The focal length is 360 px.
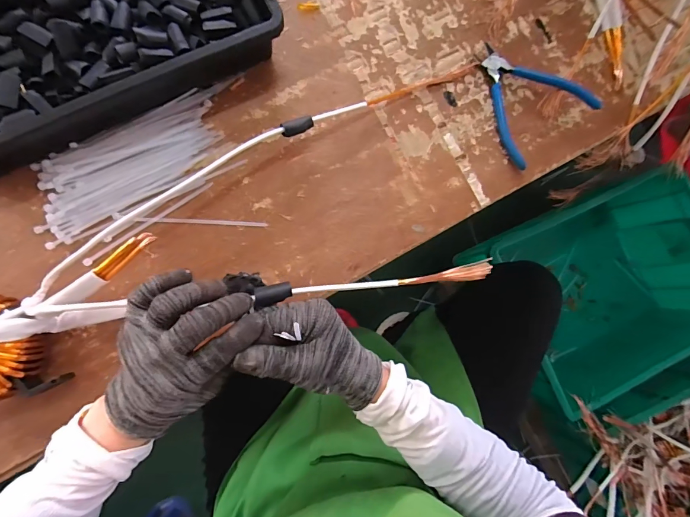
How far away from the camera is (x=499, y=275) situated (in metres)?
0.621

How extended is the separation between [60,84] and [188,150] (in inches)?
4.70

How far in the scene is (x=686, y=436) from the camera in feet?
2.941

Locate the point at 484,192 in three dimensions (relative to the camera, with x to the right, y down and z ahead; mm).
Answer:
(161, -76, 421)

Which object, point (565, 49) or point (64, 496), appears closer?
point (64, 496)

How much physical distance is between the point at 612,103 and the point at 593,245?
2.617 feet

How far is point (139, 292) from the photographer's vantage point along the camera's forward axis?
0.275 metres

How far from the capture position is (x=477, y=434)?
338 millimetres

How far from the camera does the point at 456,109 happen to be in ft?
1.405

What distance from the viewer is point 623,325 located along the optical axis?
1041 mm

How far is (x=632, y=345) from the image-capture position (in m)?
0.960

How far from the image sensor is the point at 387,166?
1.355 ft

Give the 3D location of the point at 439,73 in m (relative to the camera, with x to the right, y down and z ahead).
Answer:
(0.111, -0.218, 0.430)

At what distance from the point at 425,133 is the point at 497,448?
0.336 m

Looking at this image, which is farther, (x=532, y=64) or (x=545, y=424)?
(x=545, y=424)

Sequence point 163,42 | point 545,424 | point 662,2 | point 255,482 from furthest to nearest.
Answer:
point 545,424
point 662,2
point 255,482
point 163,42

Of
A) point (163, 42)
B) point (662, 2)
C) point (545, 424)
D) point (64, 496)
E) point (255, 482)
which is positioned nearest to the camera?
point (64, 496)

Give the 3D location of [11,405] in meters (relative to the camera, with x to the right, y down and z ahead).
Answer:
(-0.312, 0.137, 0.341)

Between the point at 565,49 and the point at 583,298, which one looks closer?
the point at 565,49

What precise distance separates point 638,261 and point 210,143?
120.0 cm

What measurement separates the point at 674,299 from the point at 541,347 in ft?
2.311

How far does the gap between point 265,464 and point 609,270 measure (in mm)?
1136

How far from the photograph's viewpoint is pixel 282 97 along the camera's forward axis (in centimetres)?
40.9
